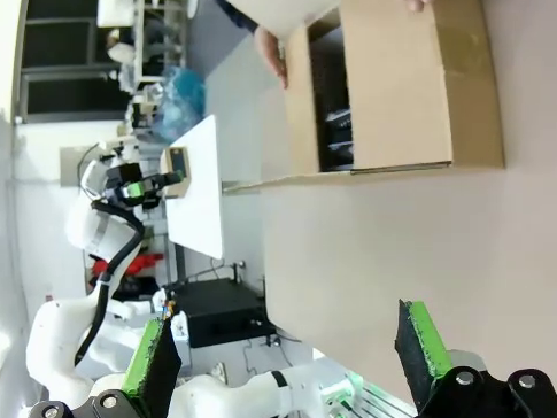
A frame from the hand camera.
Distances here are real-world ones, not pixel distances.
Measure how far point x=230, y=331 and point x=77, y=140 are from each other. Roughly 13.2 ft
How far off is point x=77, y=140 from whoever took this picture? Roughly 17.5 ft
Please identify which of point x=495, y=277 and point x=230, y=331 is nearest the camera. Point x=495, y=277
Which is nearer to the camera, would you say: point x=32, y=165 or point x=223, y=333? Point x=223, y=333
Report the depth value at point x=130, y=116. Roughly 15.8 ft
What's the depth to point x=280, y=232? Roughly 3.3 ft
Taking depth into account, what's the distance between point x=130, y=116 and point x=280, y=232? Roughly 14.4 ft
